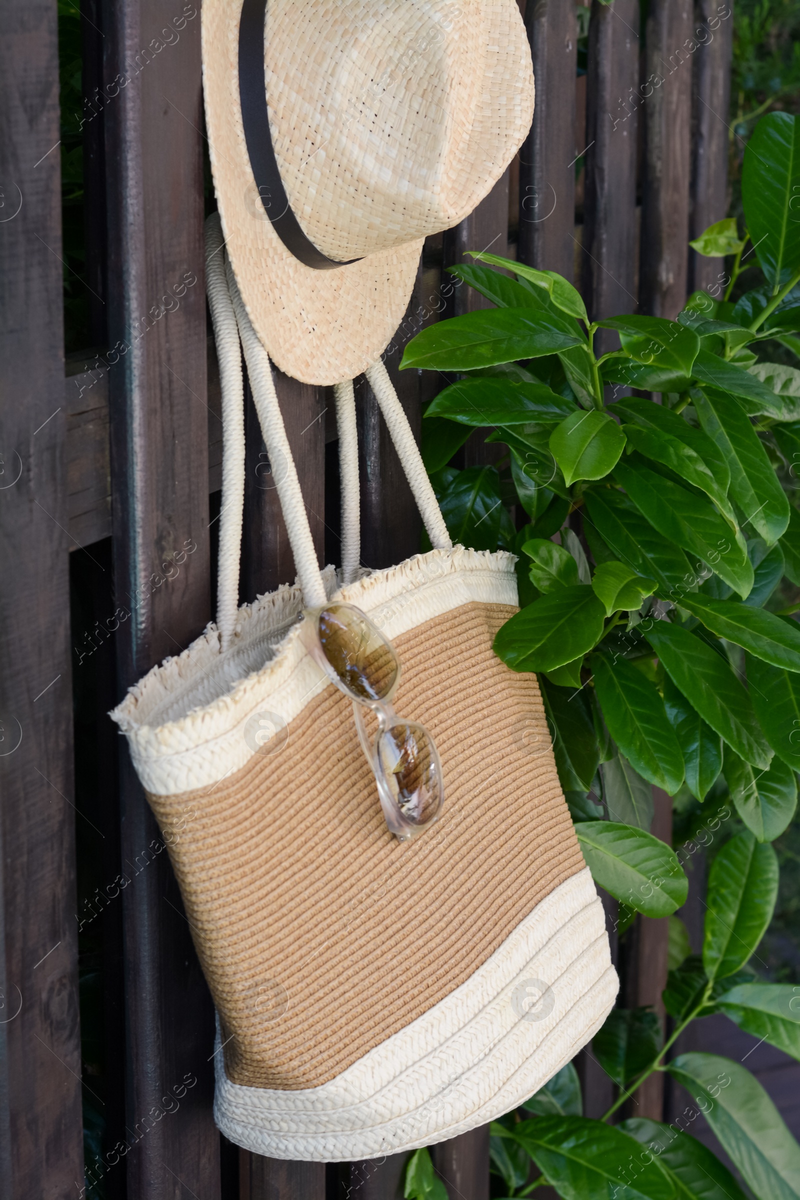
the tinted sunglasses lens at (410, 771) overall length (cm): 6.2
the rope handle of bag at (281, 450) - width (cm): 11.2
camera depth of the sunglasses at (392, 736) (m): 0.944
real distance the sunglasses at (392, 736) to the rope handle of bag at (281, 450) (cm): 18.3
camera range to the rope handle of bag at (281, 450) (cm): 96.9
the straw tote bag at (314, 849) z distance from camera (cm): 92.3
